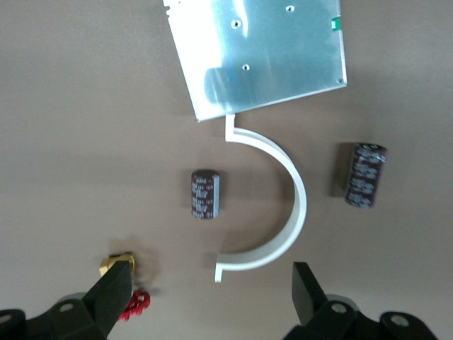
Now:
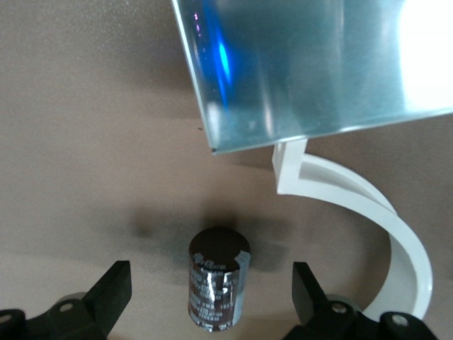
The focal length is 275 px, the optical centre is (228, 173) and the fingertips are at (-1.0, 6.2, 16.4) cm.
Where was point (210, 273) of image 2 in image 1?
[200, 182]
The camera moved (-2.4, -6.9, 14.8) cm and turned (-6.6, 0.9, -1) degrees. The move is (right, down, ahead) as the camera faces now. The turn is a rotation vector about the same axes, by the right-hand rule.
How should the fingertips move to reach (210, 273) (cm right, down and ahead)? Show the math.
In image 1: (200, 182)
Lens distortion: small
With the camera's turn undone = (200, 182) rotated by (6.6, -0.9, 1) degrees = (196, 150)
Shift in y = 150 − 273 = -123 px
Pixels from centre = 150 − 173 = -23 px
Depth = (focal length × move down − pixels from centre × move ahead) / shift = (275 × (-6.9) − (-23) × 14.8) / (-123) = (-1897.5 − (-340.4)) / (-123) = -1557.1 / (-123) = 12.7 cm
Right of the camera = (x − centre x) × depth / focal length = (210 − 228) × 12.7 / 275 = -0.8 cm
Down from the camera = (y − centre y) × depth / focal length = (273 − 173) × 12.7 / 275 = 4.6 cm
Offset = (right, down, depth) − fingertips = (-0.8, 4.6, 12.7) − (-1.0, 6.2, 16.4) = (0.2, -1.6, -3.7) cm
Would the fingertips close on that exact spot? no
